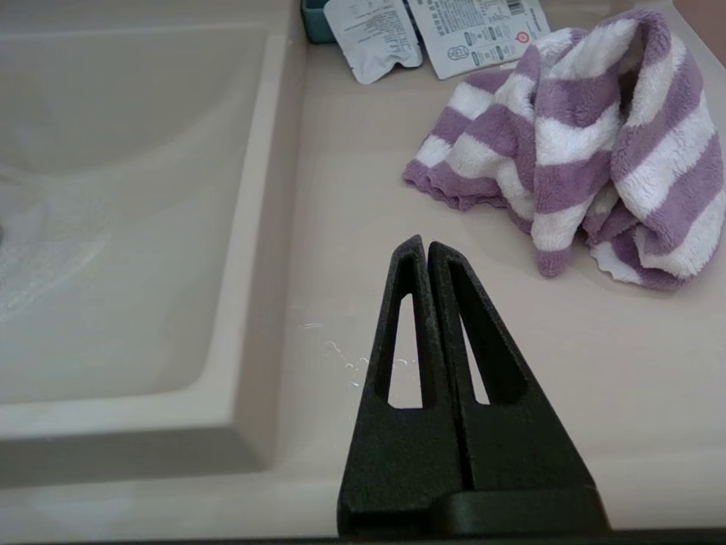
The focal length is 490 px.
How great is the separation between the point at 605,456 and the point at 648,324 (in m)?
0.085

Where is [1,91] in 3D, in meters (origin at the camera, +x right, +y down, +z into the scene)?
(-0.303, -0.152, 0.426)

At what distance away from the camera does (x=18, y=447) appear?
0.226 meters

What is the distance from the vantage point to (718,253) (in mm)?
290

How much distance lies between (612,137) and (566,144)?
0.083 ft

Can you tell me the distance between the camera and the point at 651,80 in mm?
232

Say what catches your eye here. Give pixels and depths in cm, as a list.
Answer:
- counter [665,355]: 25.6 cm
- towel [590,144]: 25.5 cm

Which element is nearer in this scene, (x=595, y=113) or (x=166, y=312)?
(x=595, y=113)

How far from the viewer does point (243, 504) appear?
0.780 feet

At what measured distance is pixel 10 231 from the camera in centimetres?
44.1

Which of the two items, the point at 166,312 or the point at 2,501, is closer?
the point at 2,501

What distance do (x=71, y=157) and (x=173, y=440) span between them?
34.2 centimetres

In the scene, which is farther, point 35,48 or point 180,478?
point 35,48

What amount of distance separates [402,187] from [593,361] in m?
0.173

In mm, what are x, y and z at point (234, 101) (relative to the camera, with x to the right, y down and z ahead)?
(-106, -142, 410)

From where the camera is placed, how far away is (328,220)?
1.107ft

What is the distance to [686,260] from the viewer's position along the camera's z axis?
0.843ft

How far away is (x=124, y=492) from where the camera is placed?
9.78 inches
